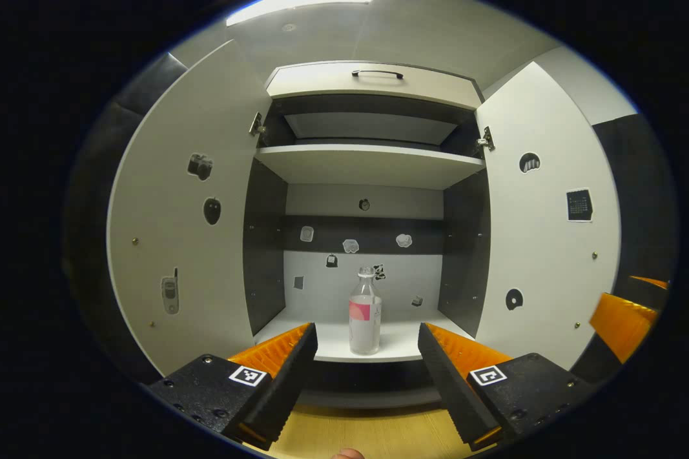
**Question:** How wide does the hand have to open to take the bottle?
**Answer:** About 5.5 cm.

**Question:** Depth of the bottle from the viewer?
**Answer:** About 33.3 cm.

